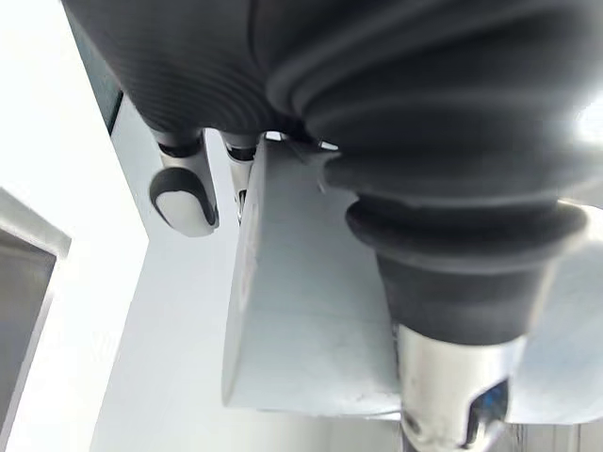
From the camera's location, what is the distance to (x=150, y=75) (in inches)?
2.76

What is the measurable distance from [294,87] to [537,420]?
0.137 metres

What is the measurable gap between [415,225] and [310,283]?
0.036 meters

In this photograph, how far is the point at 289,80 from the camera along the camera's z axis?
0.060m

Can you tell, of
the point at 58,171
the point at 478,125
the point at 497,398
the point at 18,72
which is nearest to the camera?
the point at 478,125

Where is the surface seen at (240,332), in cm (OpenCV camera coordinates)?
(-2.1, 3.0, 8.6)

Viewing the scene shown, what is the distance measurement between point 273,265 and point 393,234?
3.6 cm

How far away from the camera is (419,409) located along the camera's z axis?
75 millimetres

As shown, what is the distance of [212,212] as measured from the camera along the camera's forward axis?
0.407 ft

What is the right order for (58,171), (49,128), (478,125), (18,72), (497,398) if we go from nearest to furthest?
(478,125)
(497,398)
(18,72)
(49,128)
(58,171)

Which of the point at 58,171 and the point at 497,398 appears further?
the point at 58,171

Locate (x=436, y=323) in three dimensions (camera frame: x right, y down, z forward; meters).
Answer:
(0.030, 0.021, 0.068)

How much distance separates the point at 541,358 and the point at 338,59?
0.343 feet

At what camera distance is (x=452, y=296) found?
6.2 cm

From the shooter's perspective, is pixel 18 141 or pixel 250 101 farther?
pixel 18 141

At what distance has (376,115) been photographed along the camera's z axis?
0.175 feet

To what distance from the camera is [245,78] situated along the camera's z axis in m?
0.069

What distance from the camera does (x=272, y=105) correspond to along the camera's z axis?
74mm

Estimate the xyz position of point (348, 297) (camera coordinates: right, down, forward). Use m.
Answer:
(0.012, 0.019, 0.086)

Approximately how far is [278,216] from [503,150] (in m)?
0.056

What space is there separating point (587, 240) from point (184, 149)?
0.428 ft

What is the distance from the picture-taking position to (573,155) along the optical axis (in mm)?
51

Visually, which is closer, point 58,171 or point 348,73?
point 348,73
